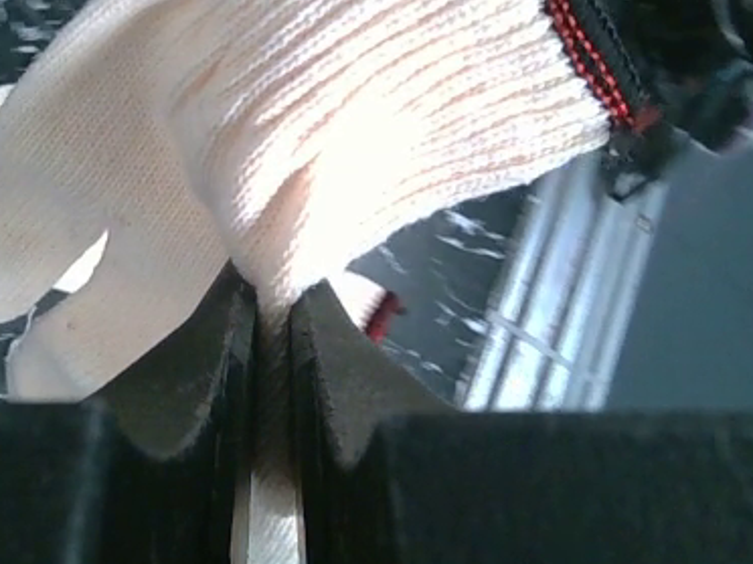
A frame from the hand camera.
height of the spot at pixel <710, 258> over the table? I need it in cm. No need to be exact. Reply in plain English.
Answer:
Relative to the table, the height of the spot at pixel <710, 258> is 0 centimeters.
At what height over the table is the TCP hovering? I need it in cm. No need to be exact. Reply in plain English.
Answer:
The tool tip's height over the table is 21 centimeters.
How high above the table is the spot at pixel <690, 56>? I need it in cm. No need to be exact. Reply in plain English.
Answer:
Measured up from the table, the spot at pixel <690, 56> is at 3 centimeters.
